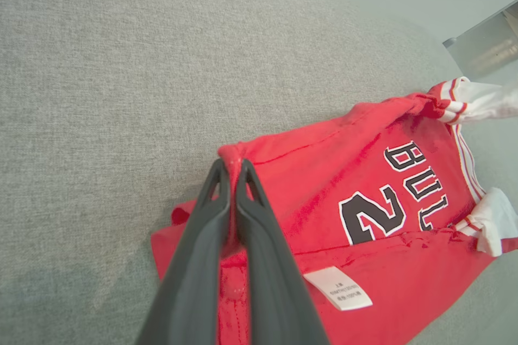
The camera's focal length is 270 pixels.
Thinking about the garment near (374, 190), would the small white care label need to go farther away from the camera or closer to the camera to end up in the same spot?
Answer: farther
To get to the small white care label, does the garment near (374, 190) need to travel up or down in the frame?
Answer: down
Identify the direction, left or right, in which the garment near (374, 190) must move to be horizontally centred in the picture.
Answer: left
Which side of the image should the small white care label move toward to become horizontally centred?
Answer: left
